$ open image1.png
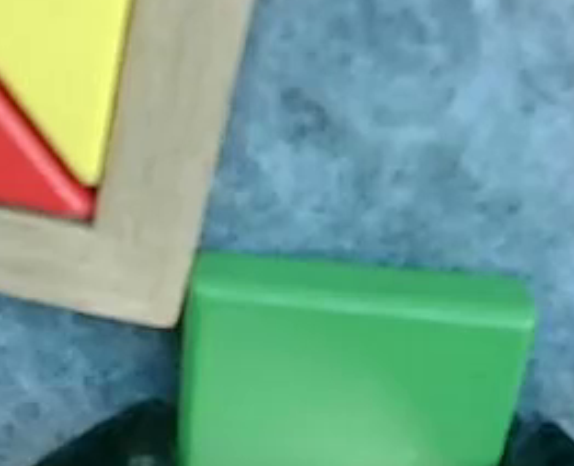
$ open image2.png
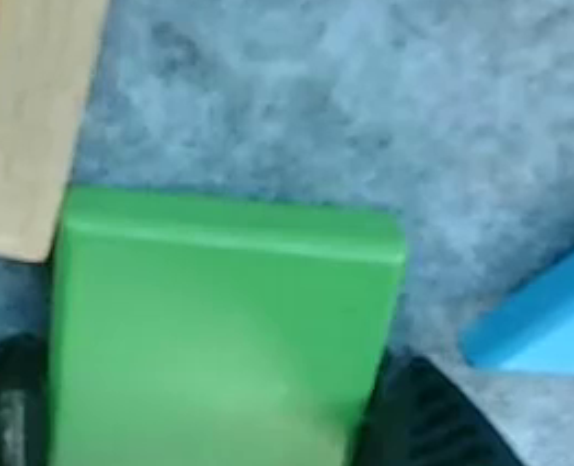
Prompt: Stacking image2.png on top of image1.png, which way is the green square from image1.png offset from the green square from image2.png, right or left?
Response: right

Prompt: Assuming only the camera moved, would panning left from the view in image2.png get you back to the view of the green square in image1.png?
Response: yes

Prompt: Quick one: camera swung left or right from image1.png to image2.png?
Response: right

